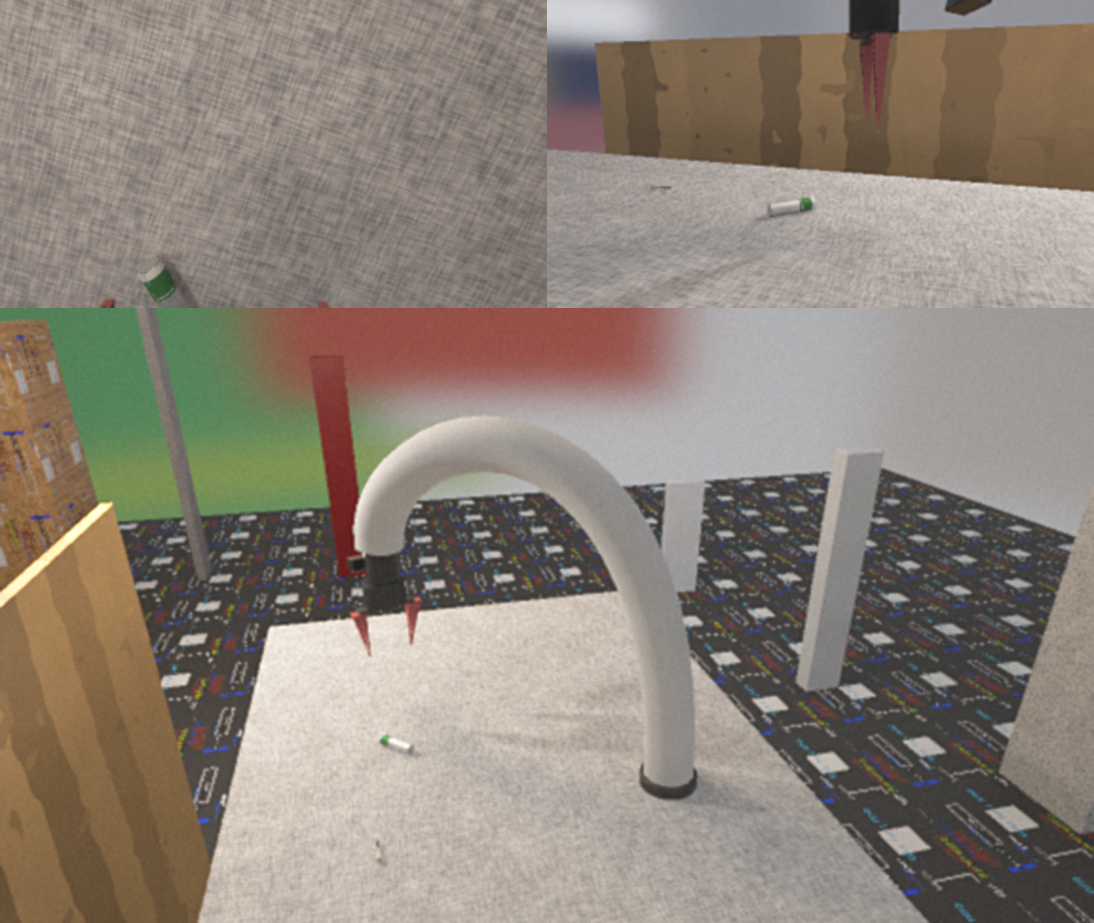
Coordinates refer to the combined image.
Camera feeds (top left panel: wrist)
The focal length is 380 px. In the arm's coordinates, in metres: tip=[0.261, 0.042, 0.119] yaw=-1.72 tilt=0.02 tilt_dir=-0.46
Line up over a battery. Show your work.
Battery: pixel (170, 301)
Where the gripper would land: (229, 171)
Error right in the image: about -0.040 m
Error up in the image: about -0.089 m
Image right, in the arm's axes = (cos(yaw), sin(yaw)) = (cos(-1.72), sin(-1.72)) = (-0.149, -0.989)
Image up, in the arm's axes = (-sin(yaw), cos(yaw)) = (0.989, -0.149)
Move = error right * image right + error up * image up = -0.040 * (-0.149, -0.989) + (-0.089) * (0.989, -0.149) = (-0.082, 0.053) m
Goal = tip + move = (0.261, 0.042) + (-0.082, 0.053) = (0.179, 0.095) m
Length of the move = sqrt((-0.082)^2 + 0.053^2) = 0.098 m
Lined up already (within 0.02 m)? 0.098 >= 0.02, so no
